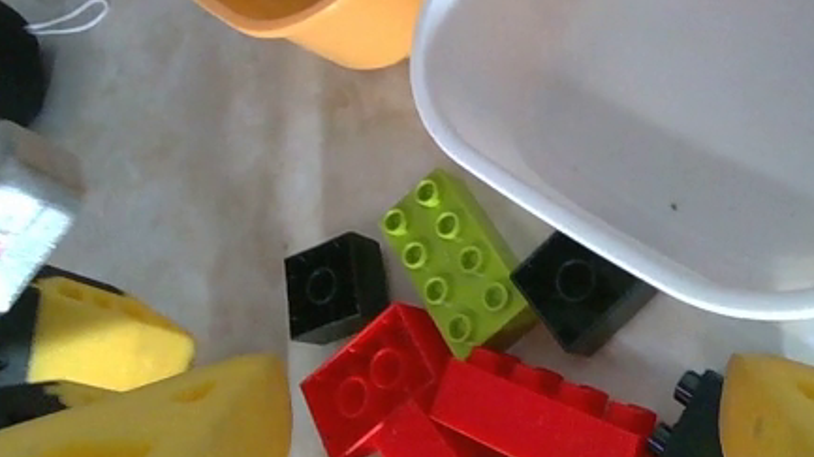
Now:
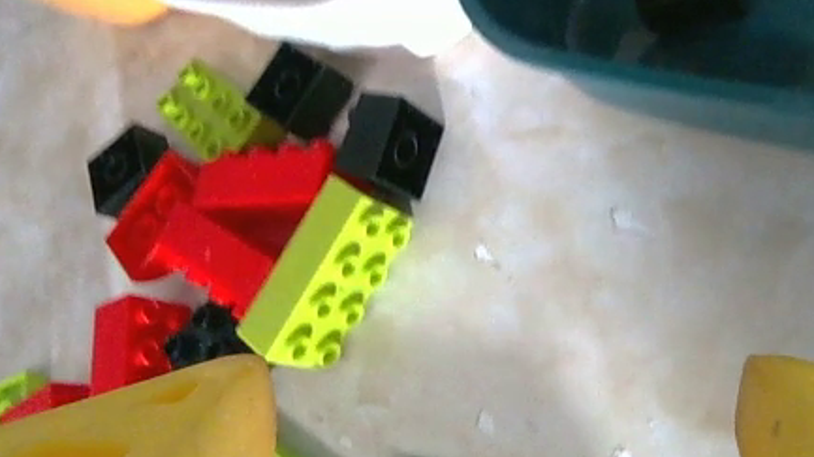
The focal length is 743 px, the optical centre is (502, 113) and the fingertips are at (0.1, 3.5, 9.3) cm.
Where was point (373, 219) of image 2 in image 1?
out of view
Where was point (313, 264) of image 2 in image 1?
out of view
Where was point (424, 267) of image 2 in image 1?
out of view
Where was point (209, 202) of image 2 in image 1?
[458, 425]
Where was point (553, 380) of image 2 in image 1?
out of view
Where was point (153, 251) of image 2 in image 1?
[364, 438]
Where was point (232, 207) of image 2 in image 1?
[489, 448]
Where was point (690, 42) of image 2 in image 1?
out of view
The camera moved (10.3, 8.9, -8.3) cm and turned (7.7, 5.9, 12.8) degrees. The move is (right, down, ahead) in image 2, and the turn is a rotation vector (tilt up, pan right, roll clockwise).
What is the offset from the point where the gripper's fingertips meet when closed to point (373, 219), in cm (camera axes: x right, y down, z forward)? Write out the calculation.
In image 1: out of view, so can't triangulate
Depth by eye ≈ 25.3 cm
Right of the camera = (x - centre x) · depth / focal length = (373 - 502) · 25.3 / 743 = -4.4 cm
Down from the camera = (y - centre y) · depth / focal length = (219 - 113) · 25.3 / 743 = 3.6 cm
From the fingertips = (right, down, depth) - fingertips = (-4.4, 3.6, 25.3) - (0.1, 3.5, 9.3) = (-4.5, 0.1, 16.0) cm
Is that point where the fingertips would close? no
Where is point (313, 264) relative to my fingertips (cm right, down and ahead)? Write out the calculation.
In image 1: out of view, so can't triangulate
Depth by eye ≈ 25.1 cm
Right of the camera = (x - centre x) · depth / focal length = (313 - 502) · 25.1 / 743 = -6.4 cm
Down from the camera = (y - centre y) · depth / focal length = (264 - 113) · 25.1 / 743 = 5.1 cm
From the fingertips = (right, down, depth) - fingertips = (-6.4, 5.1, 25.1) - (0.1, 3.5, 9.3) = (-6.5, 1.6, 15.8) cm
Is that point where the fingertips would close? no
